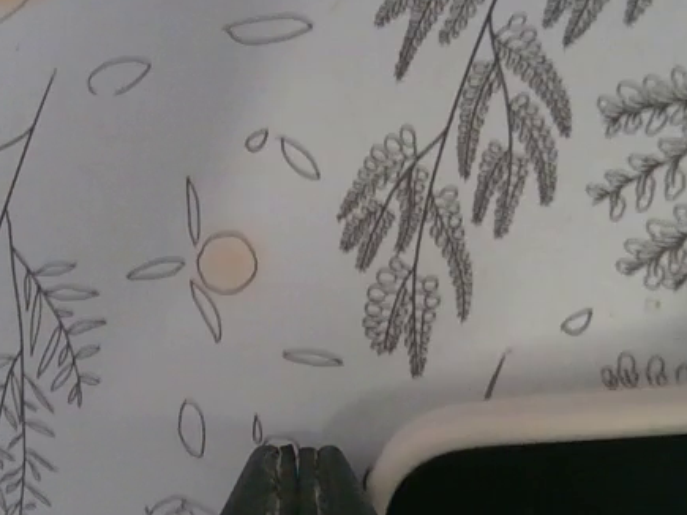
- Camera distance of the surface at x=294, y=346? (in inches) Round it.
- Around 4 inches.
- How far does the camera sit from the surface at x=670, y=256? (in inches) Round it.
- Depth: 4 inches.
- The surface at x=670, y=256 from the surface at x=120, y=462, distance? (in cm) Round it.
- About 8 centimeters.
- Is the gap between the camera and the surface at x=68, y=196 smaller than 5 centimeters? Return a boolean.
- false
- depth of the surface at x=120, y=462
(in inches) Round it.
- Roughly 4 inches.
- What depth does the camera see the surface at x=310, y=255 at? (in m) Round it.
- The depth is 0.10 meters.
